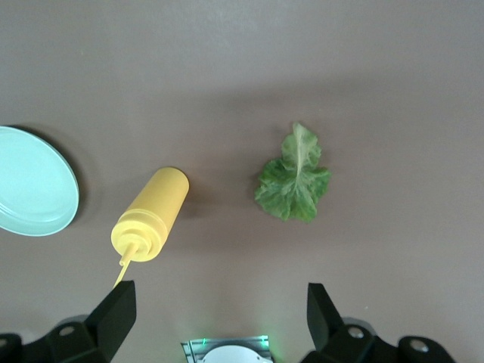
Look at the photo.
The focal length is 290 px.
Is the yellow squeeze bottle seen at (140,234) more or less of a hazard to an arm working on the left side of the view than to one on the right?

more

To bring the yellow squeeze bottle seen at (140,234) within the gripper's grasp, should the gripper travel toward the camera image's right side?

no

